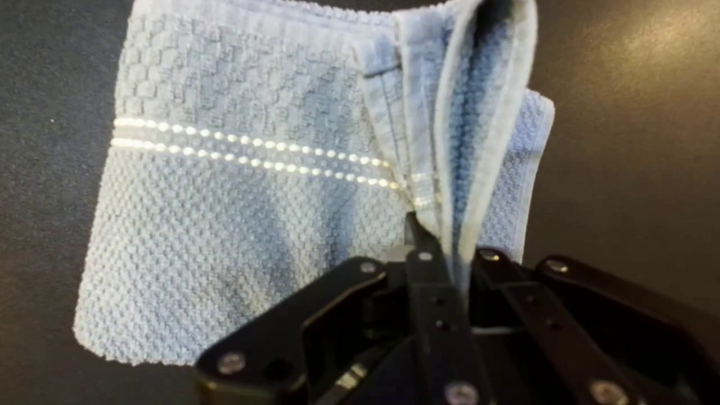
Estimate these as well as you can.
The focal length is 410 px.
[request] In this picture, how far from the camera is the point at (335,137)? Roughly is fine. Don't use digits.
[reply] seventeen centimetres
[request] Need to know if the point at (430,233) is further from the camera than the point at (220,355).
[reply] yes
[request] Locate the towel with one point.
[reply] (224,237)
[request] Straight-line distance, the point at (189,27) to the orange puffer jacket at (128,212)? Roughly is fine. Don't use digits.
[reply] no orange puffer jacket in this image
